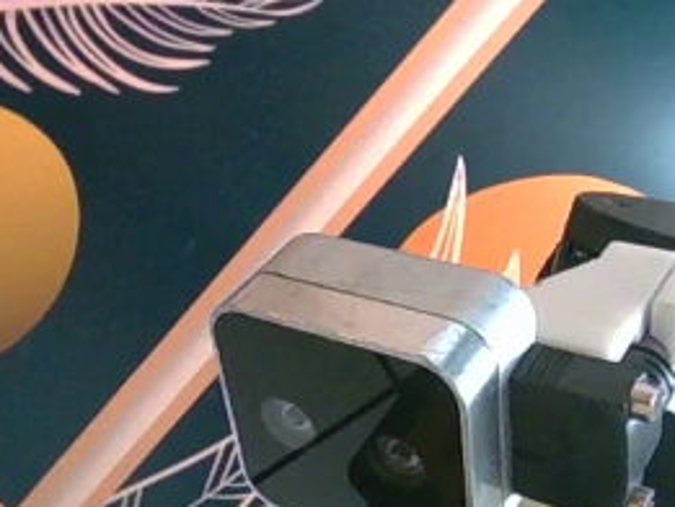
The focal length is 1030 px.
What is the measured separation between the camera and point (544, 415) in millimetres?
145

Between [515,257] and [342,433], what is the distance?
0.537 meters

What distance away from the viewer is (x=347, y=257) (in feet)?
0.509

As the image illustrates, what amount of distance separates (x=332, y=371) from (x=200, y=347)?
1.705 feet

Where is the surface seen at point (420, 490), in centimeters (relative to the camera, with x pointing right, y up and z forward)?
(1.1, -3.4, 14.8)

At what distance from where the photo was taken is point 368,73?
25.59 inches

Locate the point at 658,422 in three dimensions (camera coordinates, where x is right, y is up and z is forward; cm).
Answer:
(4.4, -2.4, 15.1)

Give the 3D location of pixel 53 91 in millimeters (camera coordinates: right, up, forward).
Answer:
(-178, 101, 626)

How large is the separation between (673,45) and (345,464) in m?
0.579

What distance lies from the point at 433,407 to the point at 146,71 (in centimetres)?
52.8

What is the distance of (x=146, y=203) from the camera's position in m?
0.641

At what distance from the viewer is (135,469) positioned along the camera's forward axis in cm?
65.7

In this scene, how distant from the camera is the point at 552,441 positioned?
14.7 cm

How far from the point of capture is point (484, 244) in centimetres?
67.2

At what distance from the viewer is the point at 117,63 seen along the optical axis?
0.629m

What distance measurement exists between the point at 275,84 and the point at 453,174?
126mm

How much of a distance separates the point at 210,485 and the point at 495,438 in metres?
0.545

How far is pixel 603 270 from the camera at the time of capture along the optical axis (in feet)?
0.538

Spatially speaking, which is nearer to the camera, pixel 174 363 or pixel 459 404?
pixel 459 404
